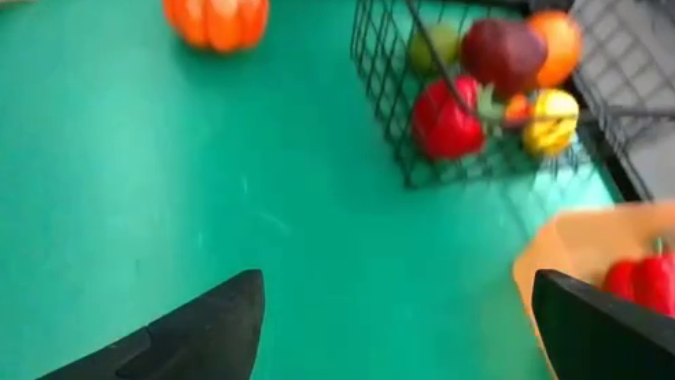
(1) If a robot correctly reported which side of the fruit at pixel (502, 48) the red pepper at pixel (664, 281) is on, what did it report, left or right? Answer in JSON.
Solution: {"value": "right"}
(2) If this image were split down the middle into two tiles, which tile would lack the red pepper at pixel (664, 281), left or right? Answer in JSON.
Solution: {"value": "left"}
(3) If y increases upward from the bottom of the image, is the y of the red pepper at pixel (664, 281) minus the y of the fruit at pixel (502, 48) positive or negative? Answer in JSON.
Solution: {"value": "negative"}
